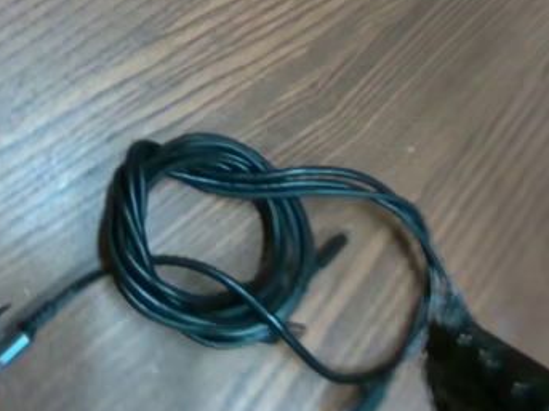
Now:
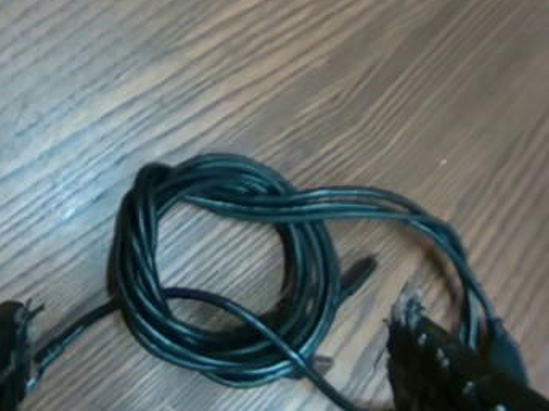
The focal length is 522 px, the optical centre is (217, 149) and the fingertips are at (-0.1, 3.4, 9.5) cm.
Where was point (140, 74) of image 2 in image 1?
[131, 57]
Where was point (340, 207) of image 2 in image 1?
[315, 185]
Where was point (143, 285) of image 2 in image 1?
[133, 251]
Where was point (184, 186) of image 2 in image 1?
[171, 162]
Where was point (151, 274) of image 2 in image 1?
[141, 242]
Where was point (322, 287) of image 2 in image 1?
[298, 259]
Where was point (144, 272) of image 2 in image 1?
[135, 240]
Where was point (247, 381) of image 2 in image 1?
[228, 342]
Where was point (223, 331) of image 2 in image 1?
[207, 295]
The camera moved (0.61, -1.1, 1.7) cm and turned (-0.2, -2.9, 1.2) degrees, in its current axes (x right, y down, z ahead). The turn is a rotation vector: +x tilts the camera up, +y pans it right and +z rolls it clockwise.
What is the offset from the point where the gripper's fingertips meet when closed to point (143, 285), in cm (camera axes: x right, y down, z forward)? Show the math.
Match in image 1: (133, 251)
Lens distortion: small
With the camera's turn undone = (133, 251) rotated by (0.2, 2.9, -1.2) degrees = (162, 250)
Disparity in y = 250 − 285 = -35 px
Pixels from centre = 250 − 149 = 101 px
Depth = (focal length × move down − pixels from centre × move ahead) ÷ disparity = (522 × (-1.1) − 101 × 1.7) ÷ (-35) = (-574.2 − 171.7) ÷ (-35) = -745.9 ÷ (-35) = 21.3 cm
Right of the camera = (x − centre x) × depth ÷ focal length = (143 − 217) × 21.3 ÷ 522 = -3.0 cm
Down from the camera = (y − centre y) × depth ÷ focal length = (285 − 149) × 21.3 ÷ 522 = 5.5 cm
From the fingertips = (right, down, depth) − fingertips = (-3.0, 5.5, 21.3) − (-0.1, 3.4, 9.5) = (-2.9, 2.1, 11.8) cm
Between the fingers? no
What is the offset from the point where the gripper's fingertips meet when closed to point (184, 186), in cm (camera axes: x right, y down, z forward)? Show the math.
Match in image 1: (171, 162)
Lens distortion: small
With the camera's turn undone = (171, 162) rotated by (0.2, 2.9, -1.2) degrees = (198, 161)
Disparity in y = 161 − 186 = -25 px
Pixels from centre = 161 − 149 = 12 px
Depth = (focal length × move down − pixels from centre × move ahead) ÷ disparity = (522 × (-1.1) − 12 × 1.7) ÷ (-25) = (-574.2 − 20.4) ÷ (-25) = -594.6 ÷ (-25) = 23.8 cm
Right of the camera = (x − centre x) × depth ÷ focal length = (184 − 217) × 23.8 ÷ 522 = -1.5 cm
Down from the camera = (y − centre y) × depth ÷ focal length = (186 − 149) × 23.8 ÷ 522 = 1.7 cm
From the fingertips = (right, down, depth) − fingertips = (-1.5, 1.7, 23.8) − (-0.1, 3.4, 9.5) = (-1.4, -1.7, 14.3) cm
Between the fingers? no
